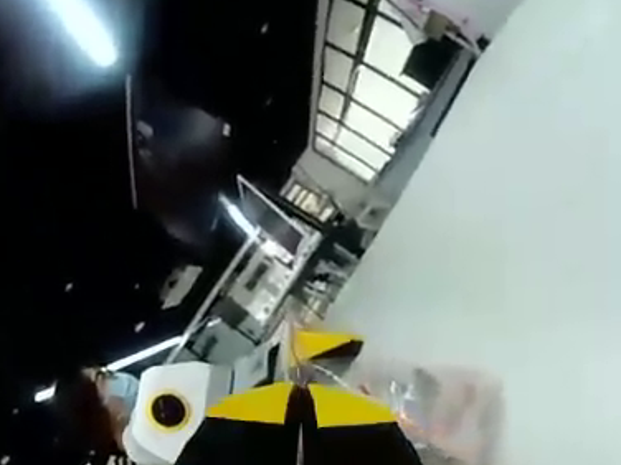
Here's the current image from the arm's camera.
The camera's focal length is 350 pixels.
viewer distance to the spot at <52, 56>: 152.5 centimetres
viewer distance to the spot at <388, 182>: 337.3 centimetres
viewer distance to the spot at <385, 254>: 64.3 centimetres
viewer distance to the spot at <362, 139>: 545.2 centimetres
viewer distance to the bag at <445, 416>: 16.4 centimetres
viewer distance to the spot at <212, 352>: 538.0 centimetres
